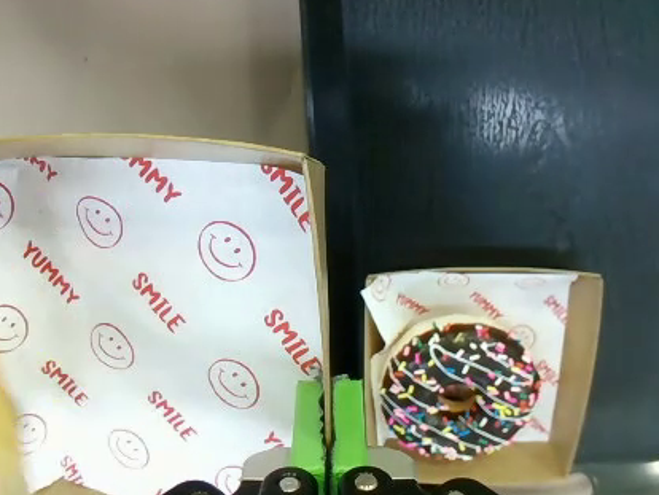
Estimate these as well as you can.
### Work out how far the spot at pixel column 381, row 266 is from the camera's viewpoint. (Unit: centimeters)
34.2 centimeters

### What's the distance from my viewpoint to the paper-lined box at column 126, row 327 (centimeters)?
15.7 centimeters

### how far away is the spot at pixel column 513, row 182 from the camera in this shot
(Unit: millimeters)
316 millimeters

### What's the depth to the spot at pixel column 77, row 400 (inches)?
6.6 inches

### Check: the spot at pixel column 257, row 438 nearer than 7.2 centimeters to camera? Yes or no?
No

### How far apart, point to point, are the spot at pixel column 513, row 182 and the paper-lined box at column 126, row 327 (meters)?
0.236 meters

